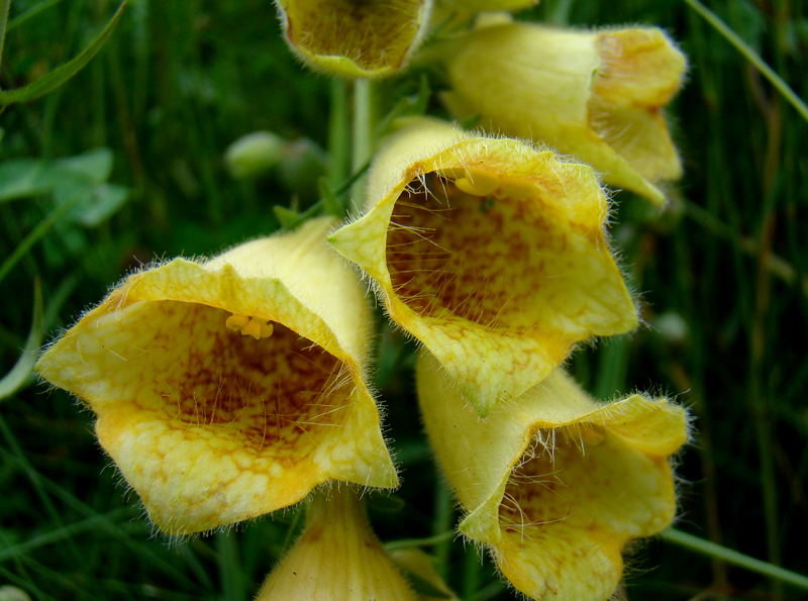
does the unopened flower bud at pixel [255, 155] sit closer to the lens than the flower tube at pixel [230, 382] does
No.
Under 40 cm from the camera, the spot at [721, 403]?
Yes.
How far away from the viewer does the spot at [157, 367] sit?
10.1 cm.
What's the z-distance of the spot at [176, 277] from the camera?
9.4 cm.
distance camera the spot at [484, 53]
11.8 cm.
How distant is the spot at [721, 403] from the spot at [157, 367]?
8.7 cm.
